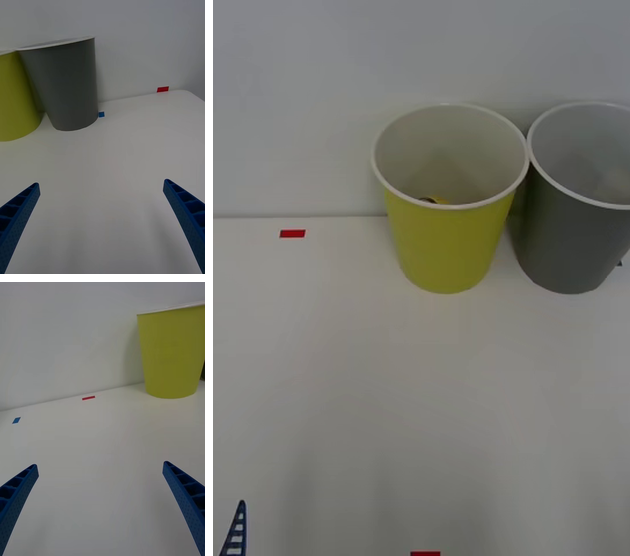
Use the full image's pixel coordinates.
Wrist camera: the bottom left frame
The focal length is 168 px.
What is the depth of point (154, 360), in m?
0.454
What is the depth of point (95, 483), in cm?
28.7
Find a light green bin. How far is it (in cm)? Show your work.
Location: (173, 354)
Edge pixels: (170, 309), (180, 397)
Apparent size = √((180 - 170)² + (397 - 309)²) = 89 px
True size ≈ 22.7 cm
Distance = focal length · true size / apparent size = 168 · 22.7 / 89 = 42.8 cm
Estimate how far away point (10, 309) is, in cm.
46.1
